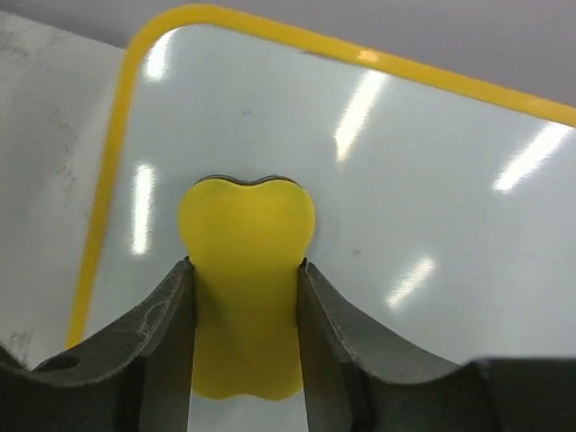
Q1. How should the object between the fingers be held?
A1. Gently but firmly, by its sides.

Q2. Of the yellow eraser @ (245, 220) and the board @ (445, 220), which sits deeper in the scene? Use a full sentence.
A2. Between the yellow eraser @ (245, 220) and the board @ (445, 220), the more distant from the lens is the board.

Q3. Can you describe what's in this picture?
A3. A dark two-fingered gripper is at a yellow, rounded object over a shiny, pale board with a yellow-orange border, with light reflections on its surface.

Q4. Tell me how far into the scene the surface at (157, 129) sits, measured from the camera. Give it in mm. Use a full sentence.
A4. From where the picture was taken, the surface at (157, 129) is about 149 mm away.

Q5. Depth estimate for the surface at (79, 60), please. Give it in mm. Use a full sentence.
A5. Relative to the camera, the surface at (79, 60) sits at a depth of 340 mm.

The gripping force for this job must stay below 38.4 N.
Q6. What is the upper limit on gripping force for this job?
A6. 38.4 N

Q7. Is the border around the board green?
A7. No, it's yellow-orange.

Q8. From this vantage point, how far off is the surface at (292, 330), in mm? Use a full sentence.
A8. Relative to the camera, the surface at (292, 330) sits at a depth of 145 mm.

